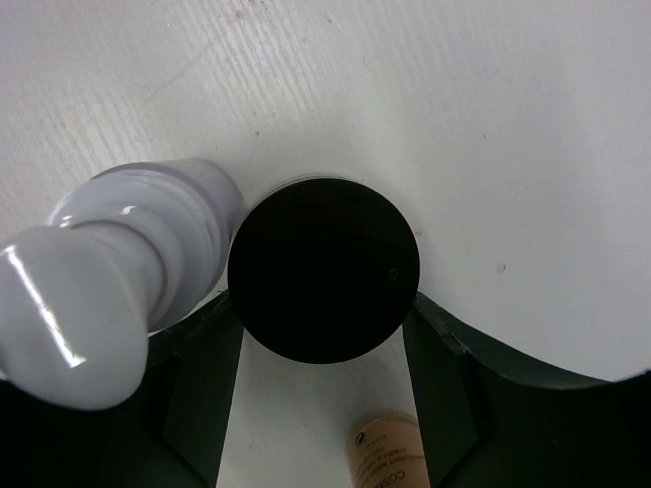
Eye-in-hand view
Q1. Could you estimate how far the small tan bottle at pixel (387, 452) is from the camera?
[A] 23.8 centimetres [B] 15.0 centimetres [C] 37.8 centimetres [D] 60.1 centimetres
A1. [B] 15.0 centimetres

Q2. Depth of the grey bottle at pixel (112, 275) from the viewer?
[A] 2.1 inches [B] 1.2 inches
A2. [A] 2.1 inches

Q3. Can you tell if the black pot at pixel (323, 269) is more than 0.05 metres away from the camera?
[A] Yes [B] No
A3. [A] Yes

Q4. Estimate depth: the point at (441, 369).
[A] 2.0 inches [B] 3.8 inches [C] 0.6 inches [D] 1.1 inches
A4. [B] 3.8 inches

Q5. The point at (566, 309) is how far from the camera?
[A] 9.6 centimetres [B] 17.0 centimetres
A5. [B] 17.0 centimetres

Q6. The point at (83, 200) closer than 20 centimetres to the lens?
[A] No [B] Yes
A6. [B] Yes

